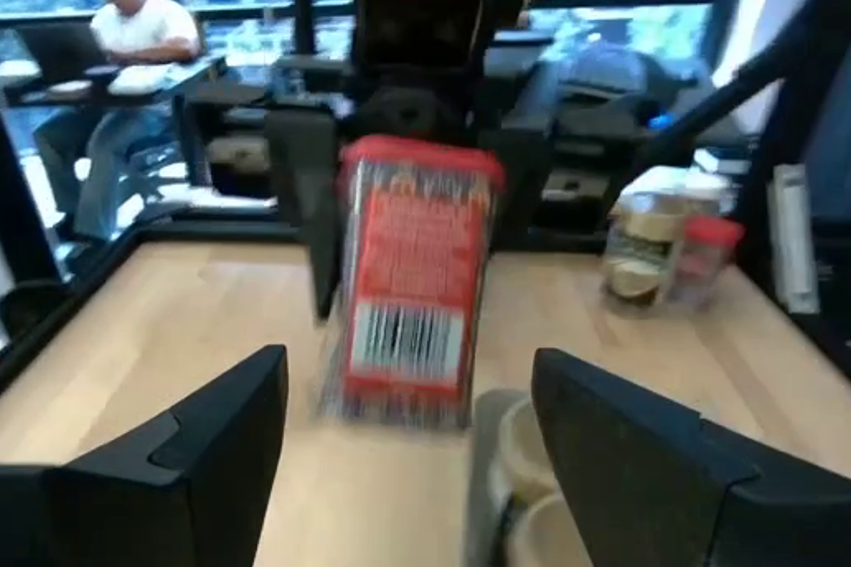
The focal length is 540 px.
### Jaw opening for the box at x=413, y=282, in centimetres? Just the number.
4.0

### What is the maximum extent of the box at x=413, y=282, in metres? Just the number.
0.077

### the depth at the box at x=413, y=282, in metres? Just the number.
0.149

